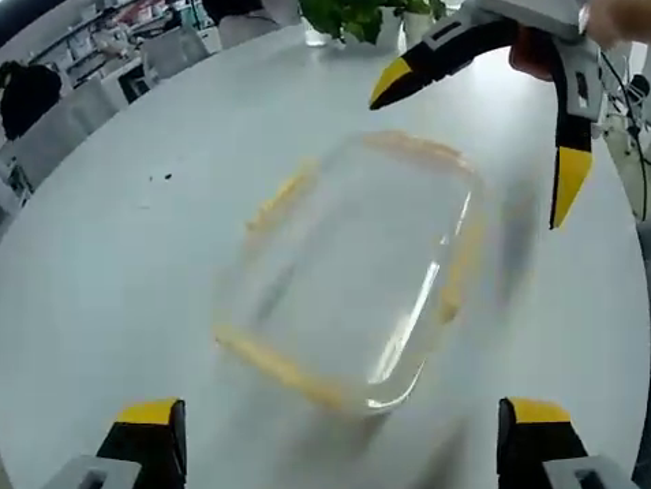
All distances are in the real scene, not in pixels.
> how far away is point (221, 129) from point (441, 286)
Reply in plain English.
Point (441, 286) and point (221, 129) sit about 37.6 cm from each other.
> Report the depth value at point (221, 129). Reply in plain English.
Point (221, 129) lies at roughly 39.7 cm from the camera.
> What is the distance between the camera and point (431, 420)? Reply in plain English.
In this image, the depth of point (431, 420) is roughly 14.4 cm.
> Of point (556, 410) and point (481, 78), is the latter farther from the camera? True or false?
true
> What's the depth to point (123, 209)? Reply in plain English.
The estimated depth of point (123, 209) from the camera is 31.8 cm.
